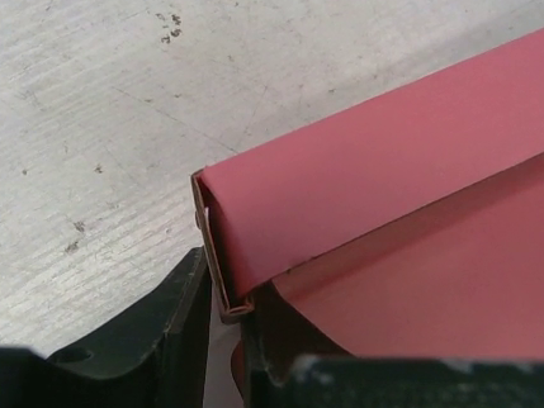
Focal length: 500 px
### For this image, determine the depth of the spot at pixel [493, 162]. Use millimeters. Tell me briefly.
The depth of the spot at pixel [493, 162] is 93 mm.

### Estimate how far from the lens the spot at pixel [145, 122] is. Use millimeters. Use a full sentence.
From where the picture was taken, the spot at pixel [145, 122] is about 164 mm away.

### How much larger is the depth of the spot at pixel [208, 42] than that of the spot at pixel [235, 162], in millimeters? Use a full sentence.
Relative to the camera, the spot at pixel [208, 42] is deeper than the spot at pixel [235, 162] by 86 mm.

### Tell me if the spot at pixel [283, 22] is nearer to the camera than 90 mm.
no

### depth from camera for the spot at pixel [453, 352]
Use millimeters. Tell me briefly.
The depth of the spot at pixel [453, 352] is 161 mm.

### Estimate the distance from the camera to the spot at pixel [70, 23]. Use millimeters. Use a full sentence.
From the viewpoint of this photo, the spot at pixel [70, 23] is 166 mm away.

